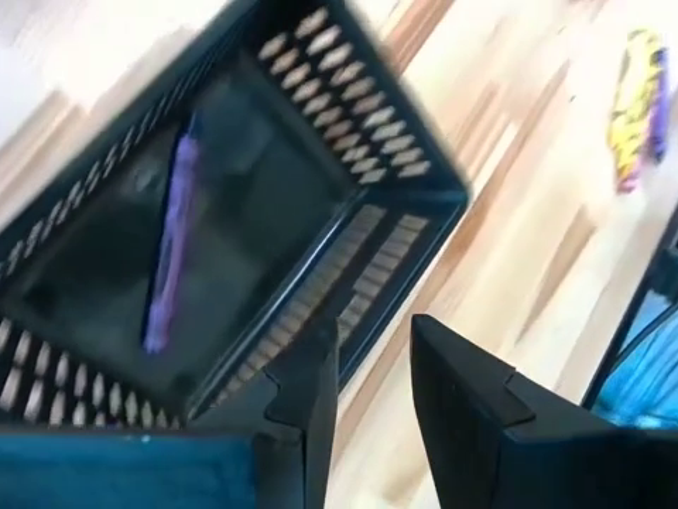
**Question:** closer to camera: point <379, 389> or point <351, 64>?
**Answer:** point <351, 64>

**Question:** What's the range from the camera to point <445, 263>? Roughly is fine.
**Answer:** ~26 cm

**Question:** Let me know whether point <151, 30> is farther from the camera than 30 cm. Write 1 for yes and 0 for no.
**Answer:** 0

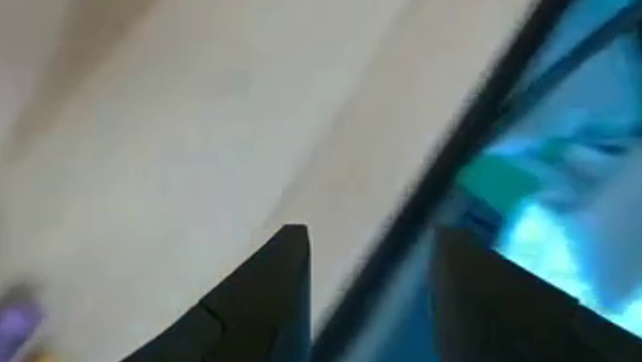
**Question:** closer to camera: point <294, 105> or point <65, 142>?
**Answer:** point <65, 142>

**Question:** What's the range from the camera to point <251, 99>? Roughly is fine.
**Answer:** ~15 cm

**Question:** Let me know whether point <481, 355> is farther from the camera than 20 cm. Write 1 for yes and 0 for no.
**Answer:** 0

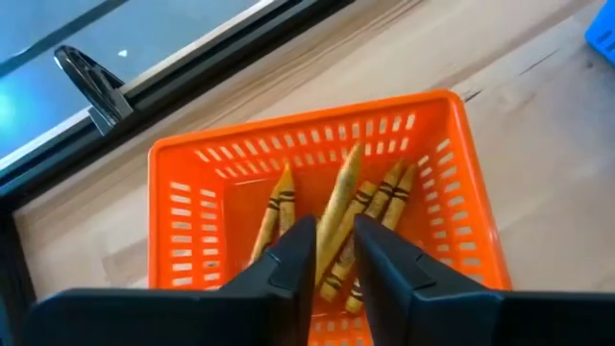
**Question:** closer to camera: point <537, 57> or point <366, 272>?
**Answer:** point <366, 272>

**Question:** What's the range from the camera to point <519, 138>? Roughly is fine.
**Answer:** ~19 cm

**Question:** Let me know whether point <210, 283> is farther from the camera than 10 cm. Write 1 for yes and 0 for no.
**Answer:** 1

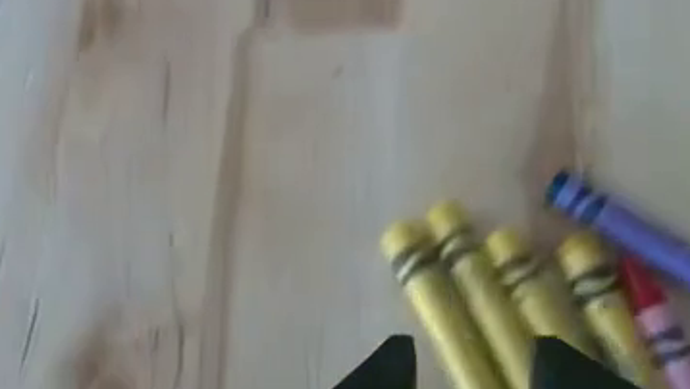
**Question:** closer to camera: point <660, 287> or point <478, 124>?
**Answer:** point <660, 287>

**Question:** What's the range from the camera to point <56, 16>? Roughly is fine.
**Answer:** ~19 cm

**Question:** Let me know whether point <72, 355> is farther from the camera than 6 cm. Write 1 for yes and 0 for no.
**Answer:** 1

